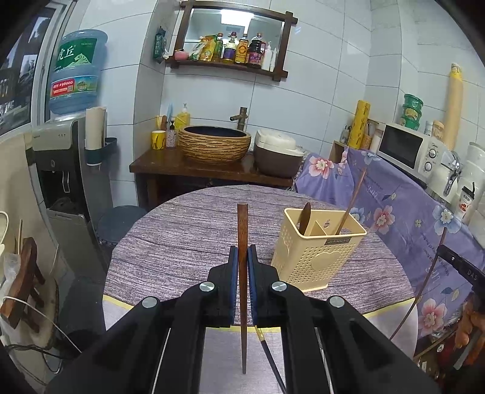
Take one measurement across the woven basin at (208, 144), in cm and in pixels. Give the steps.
Real size ≈ 34.8 cm
Edges: (178, 141), (248, 148)
Size in the image = sqrt((248 - 178)^2 + (148 - 141)^2) = 70 px
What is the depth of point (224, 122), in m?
1.157
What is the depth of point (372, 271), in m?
0.389
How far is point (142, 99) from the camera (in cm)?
73.6
